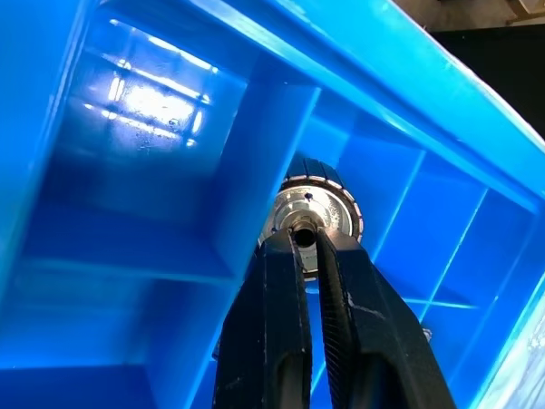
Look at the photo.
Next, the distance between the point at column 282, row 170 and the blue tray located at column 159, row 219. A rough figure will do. Approximately 54 mm.
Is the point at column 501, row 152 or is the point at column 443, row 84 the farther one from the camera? The point at column 501, row 152.
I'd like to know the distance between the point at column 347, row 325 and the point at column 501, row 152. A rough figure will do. Approximately 96 mm.
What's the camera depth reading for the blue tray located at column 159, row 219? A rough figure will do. Approximately 126 mm.
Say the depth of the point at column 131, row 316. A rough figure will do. Approximately 131 mm.
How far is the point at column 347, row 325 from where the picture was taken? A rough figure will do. Approximately 65 mm.
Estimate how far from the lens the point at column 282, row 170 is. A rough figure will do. Approximately 97 mm.
